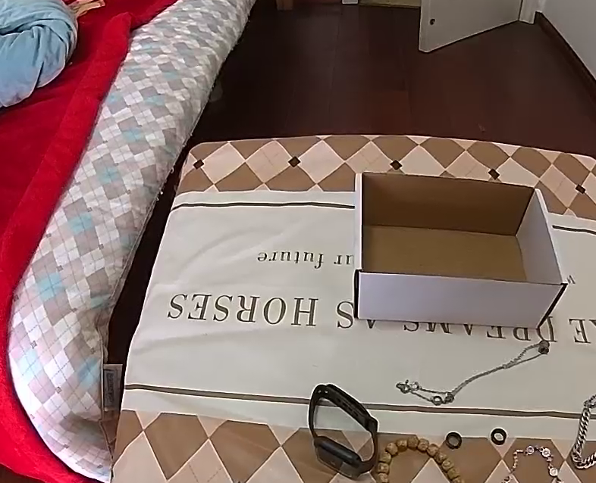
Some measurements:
What's the length of the vector from the spot at (559, 17) to the spot at (283, 478)?
[a] 2.228 m [b] 1.013 m [c] 4.899 m
=> a
How far back from the spot at (350, 353) is the spot at (559, 17) along the optical axis?
[a] 1.326 m [b] 0.818 m
=> a
what is distance of the spot at (236, 462) to the camera
[a] 0.333 m [b] 0.179 m
=> a
quick q: the spot at (45, 226) farther from cam than the spot at (263, 406)?
[a] Yes [b] No
=> a
What's the straight distance from the spot at (236, 462) over to the spot at (58, 437)?
[a] 0.118 m [b] 0.055 m [c] 0.250 m [d] 0.026 m
=> c
